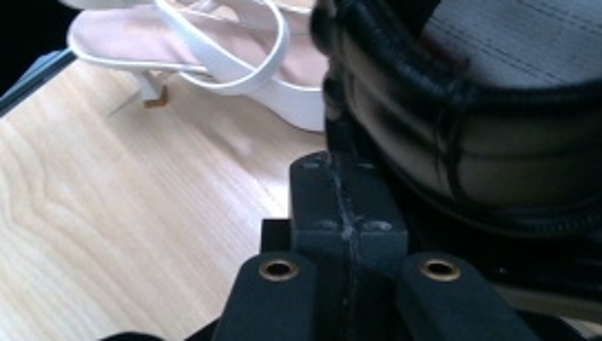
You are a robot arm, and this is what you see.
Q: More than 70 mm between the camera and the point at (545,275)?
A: yes
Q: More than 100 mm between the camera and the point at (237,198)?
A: yes
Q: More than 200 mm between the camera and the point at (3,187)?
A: yes
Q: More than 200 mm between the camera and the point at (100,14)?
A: yes
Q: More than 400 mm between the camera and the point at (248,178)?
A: no
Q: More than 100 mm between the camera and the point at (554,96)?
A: no
